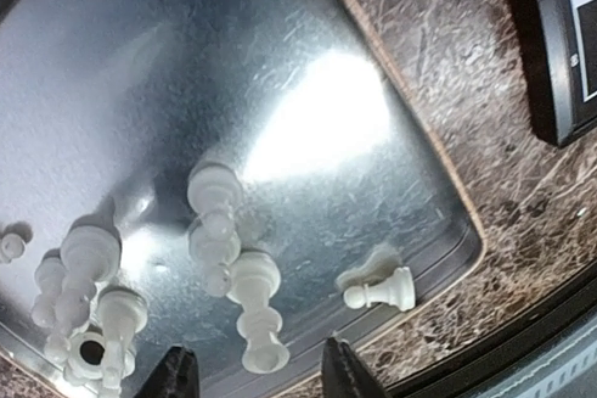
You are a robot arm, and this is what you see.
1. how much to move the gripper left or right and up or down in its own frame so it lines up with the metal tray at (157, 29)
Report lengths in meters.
0.027 left; 0.071 up
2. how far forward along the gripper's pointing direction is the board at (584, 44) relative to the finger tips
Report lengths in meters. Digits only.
0.045
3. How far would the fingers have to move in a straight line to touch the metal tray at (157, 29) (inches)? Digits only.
3.5
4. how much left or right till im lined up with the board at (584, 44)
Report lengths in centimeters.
10.6 right
